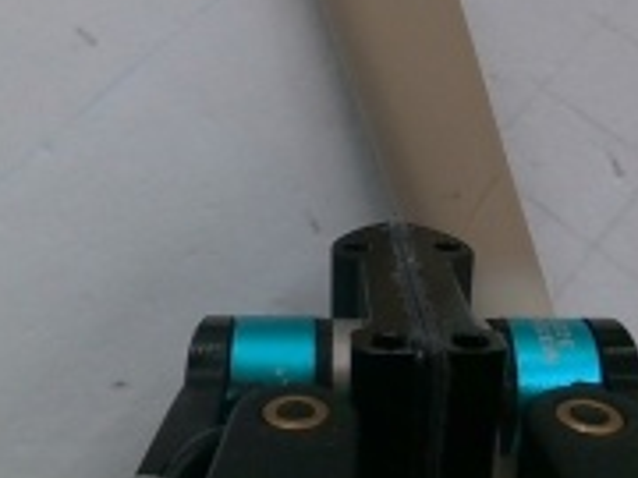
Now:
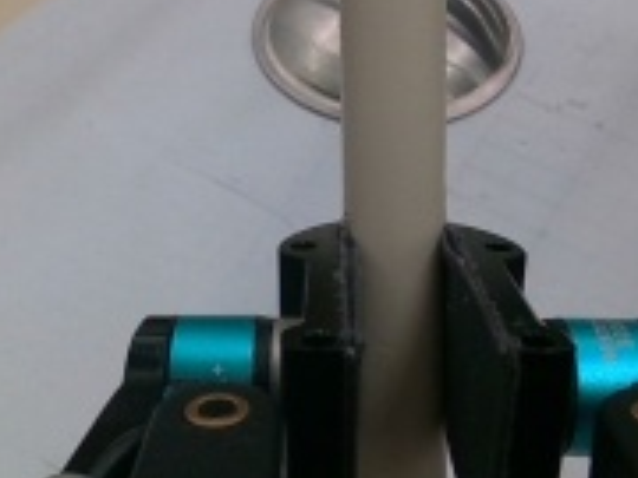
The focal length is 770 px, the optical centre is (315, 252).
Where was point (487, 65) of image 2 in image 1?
out of view
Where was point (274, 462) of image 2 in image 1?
on the gripper
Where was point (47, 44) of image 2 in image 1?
out of view
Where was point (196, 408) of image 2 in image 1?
on the gripper
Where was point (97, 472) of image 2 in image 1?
on the gripper
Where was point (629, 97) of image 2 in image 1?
out of view
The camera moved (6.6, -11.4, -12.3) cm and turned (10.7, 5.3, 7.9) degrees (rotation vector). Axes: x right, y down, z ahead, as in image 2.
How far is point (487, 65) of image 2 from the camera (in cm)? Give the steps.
Match in image 1: out of view, so can't triangulate
Depth ≈ 41.0 cm
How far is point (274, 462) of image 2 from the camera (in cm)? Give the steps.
Match in image 1: it moves with the camera, so can't triangulate
Depth ≈ 6.3 cm
